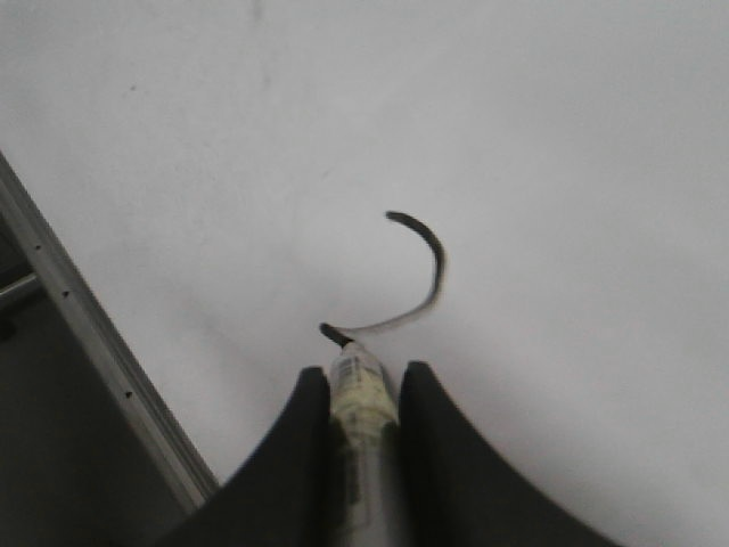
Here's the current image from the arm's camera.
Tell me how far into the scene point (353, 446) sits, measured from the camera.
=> approximately 8.9 cm
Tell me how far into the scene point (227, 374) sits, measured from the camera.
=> approximately 18.9 cm
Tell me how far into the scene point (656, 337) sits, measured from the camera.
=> approximately 15.1 cm
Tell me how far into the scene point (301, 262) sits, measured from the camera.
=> approximately 18.6 cm
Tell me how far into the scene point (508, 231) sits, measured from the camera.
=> approximately 16.7 cm
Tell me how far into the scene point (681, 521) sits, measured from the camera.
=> approximately 14.2 cm
